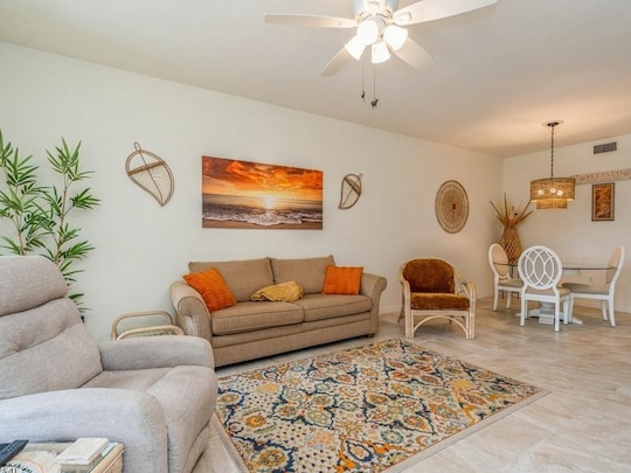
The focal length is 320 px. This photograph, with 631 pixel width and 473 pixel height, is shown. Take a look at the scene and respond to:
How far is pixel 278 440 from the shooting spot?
70.5 inches

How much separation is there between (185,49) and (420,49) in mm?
1900

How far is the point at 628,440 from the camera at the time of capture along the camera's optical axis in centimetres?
174

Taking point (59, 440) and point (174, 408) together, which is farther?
point (174, 408)

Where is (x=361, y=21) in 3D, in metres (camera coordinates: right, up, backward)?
(0.28, 1.28, -1.89)

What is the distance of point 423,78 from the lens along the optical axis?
3.09 m

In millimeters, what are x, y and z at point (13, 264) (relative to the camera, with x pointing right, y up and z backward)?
(-1339, -125, -1444)

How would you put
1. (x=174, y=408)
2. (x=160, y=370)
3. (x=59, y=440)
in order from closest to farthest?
(x=59, y=440) → (x=174, y=408) → (x=160, y=370)

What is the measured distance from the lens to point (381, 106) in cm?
383

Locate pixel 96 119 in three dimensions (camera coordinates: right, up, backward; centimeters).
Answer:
(-200, 107, -297)

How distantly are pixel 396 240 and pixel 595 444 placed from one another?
11.1 feet

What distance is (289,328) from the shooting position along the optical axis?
3029mm

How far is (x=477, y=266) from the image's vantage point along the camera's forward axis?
5.90m

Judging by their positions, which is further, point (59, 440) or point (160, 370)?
point (160, 370)

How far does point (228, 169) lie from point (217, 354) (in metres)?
1.94

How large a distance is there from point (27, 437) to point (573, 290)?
5425 millimetres

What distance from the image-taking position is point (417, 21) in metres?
1.82

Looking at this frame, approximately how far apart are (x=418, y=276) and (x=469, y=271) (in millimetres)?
2251

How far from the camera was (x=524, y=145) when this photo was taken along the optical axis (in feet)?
17.6

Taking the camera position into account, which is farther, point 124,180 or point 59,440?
point 124,180

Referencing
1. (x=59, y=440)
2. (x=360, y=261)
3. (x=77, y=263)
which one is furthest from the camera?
(x=360, y=261)

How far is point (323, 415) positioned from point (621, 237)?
5.59 m

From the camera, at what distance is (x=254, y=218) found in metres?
3.73
